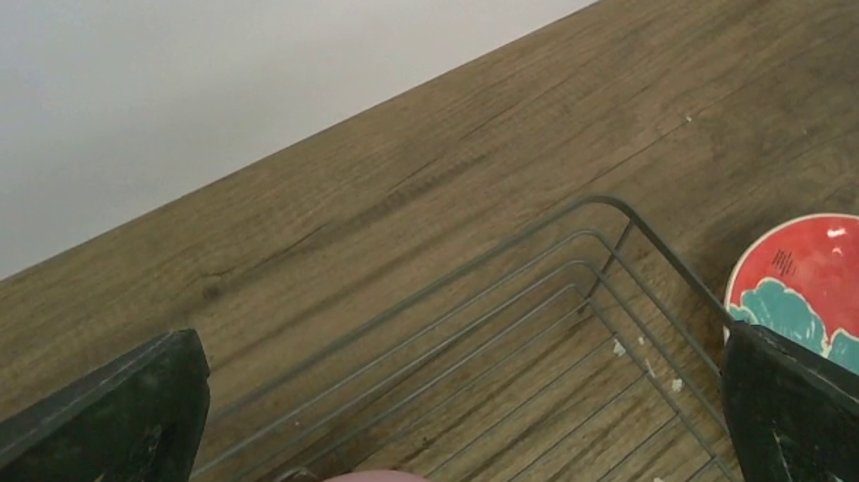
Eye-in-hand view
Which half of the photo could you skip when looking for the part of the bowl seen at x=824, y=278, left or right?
Left
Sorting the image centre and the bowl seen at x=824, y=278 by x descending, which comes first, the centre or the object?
The object
